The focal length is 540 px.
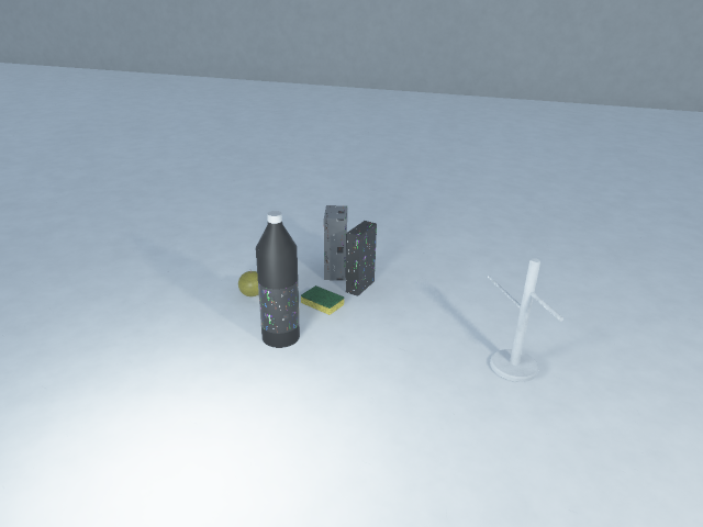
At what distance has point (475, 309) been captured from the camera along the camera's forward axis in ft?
4.537

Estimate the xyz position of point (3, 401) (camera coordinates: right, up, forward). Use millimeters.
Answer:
(-680, -270, 1056)

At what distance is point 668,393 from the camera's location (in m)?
1.112

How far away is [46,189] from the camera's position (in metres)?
2.077

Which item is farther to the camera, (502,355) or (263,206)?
(263,206)

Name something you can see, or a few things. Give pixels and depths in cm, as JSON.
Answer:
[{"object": "box", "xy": [335, 242], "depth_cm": 144.3}, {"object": "sponge", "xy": [322, 300], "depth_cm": 135.8}, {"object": "bottle", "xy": [278, 284], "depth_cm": 114.6}]

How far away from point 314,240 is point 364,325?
1.607ft

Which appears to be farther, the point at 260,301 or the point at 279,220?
the point at 260,301

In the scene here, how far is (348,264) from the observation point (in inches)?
55.01

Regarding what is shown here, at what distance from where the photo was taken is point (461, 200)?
205.8cm

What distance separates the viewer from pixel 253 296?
4.639 ft

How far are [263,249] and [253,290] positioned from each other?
286mm

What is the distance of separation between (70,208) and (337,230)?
42.74 inches

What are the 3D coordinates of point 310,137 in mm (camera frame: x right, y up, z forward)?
(-214, 654, 2808)

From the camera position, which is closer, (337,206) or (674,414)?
(674,414)

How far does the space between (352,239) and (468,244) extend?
51.6cm

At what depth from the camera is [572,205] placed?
2030mm

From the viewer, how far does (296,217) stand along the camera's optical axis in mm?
1879
